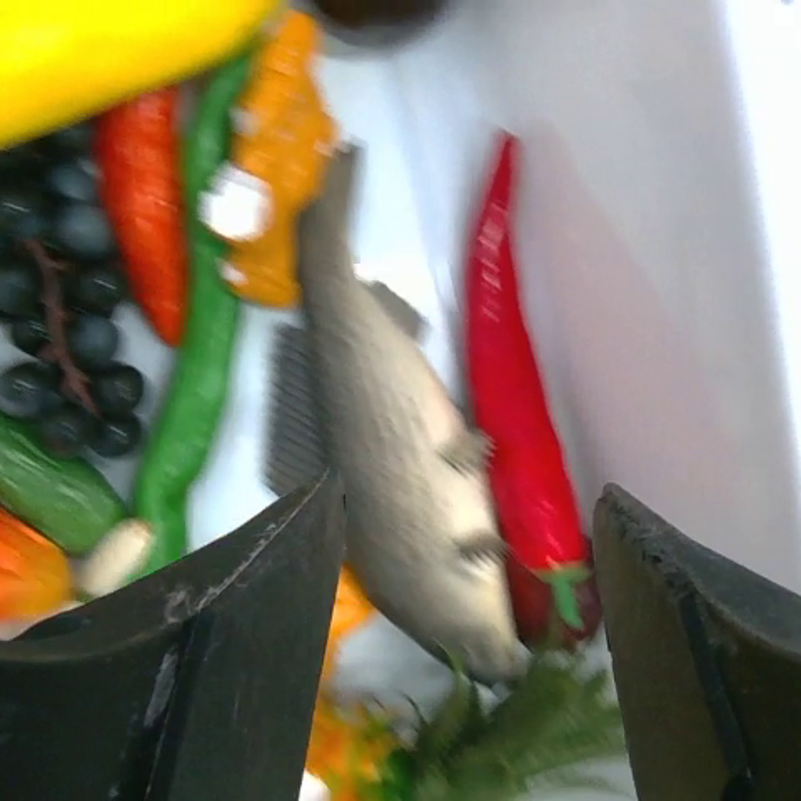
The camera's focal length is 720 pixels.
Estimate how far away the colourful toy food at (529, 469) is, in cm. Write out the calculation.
Physical size ≈ 16.2 cm
Endpoints: (482, 202), (559, 634)
Apparent size = √((559 - 482)² + (634 - 202)²) = 439 px
Distance from the camera = focal length × physical size / apparent size = 720 × 16.2 / 439 = 26.6 cm
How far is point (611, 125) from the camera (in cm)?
20.8
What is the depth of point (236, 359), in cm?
26.3
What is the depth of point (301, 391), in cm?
27.1
